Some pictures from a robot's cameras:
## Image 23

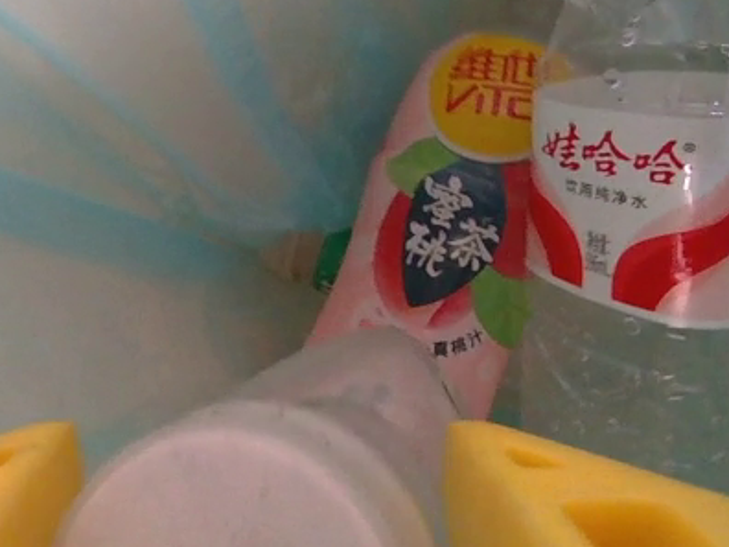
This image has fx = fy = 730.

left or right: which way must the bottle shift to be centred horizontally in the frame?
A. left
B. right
A
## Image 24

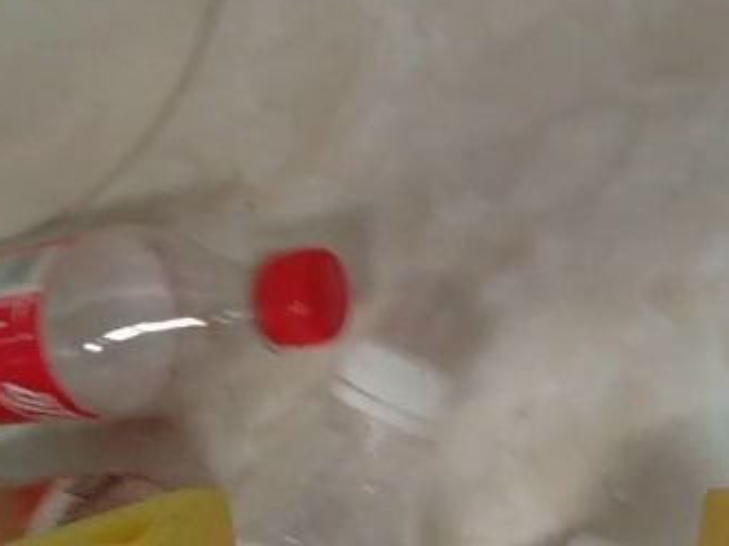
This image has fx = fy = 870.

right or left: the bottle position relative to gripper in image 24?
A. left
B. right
A
